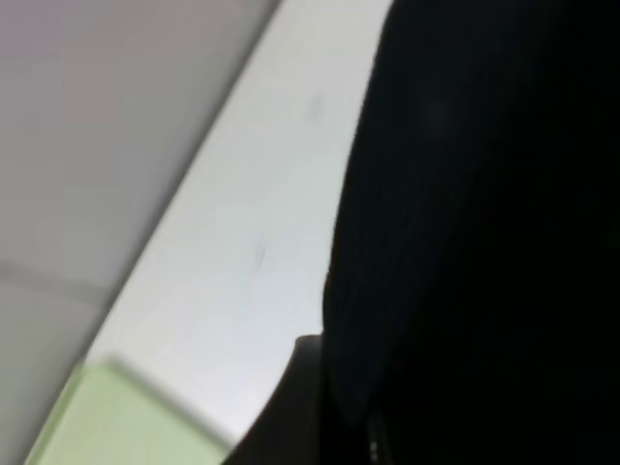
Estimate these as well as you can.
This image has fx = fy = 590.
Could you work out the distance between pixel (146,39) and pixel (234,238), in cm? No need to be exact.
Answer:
Looks like 19 centimetres.
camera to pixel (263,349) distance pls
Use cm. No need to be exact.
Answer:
About 50 centimetres from the camera.
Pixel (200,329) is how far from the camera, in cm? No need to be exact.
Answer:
Estimated at 54 centimetres.
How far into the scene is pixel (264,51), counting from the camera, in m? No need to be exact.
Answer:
Looks like 0.60 metres.
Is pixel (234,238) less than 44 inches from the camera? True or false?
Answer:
True
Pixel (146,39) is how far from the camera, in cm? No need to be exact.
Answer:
Approximately 49 centimetres.
